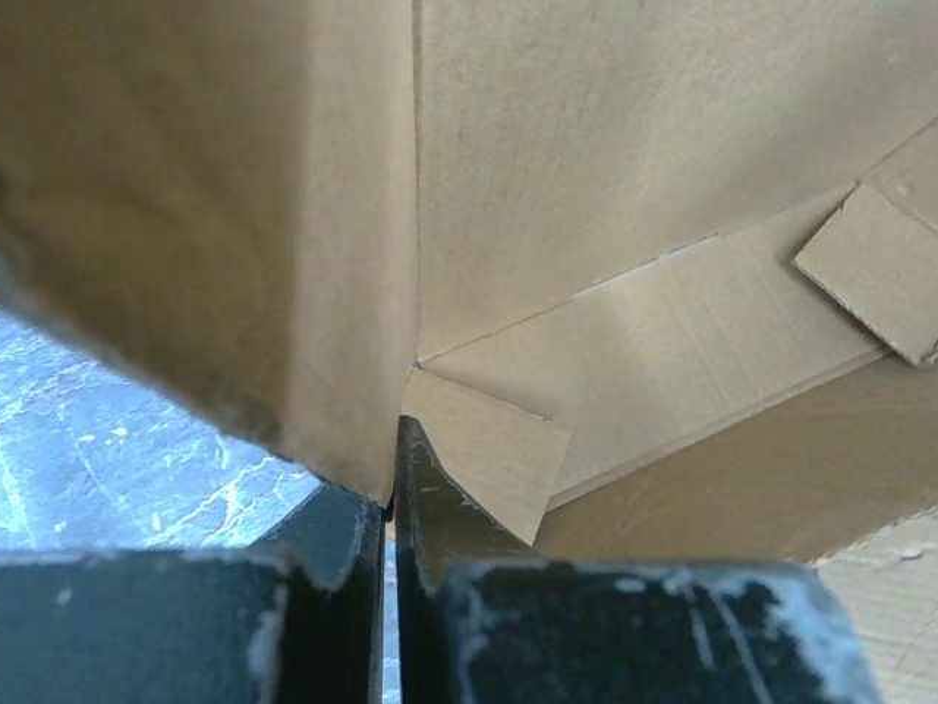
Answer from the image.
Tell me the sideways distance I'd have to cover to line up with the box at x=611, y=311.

7.8 cm to the right.

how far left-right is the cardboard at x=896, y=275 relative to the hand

17.3 cm to the right.

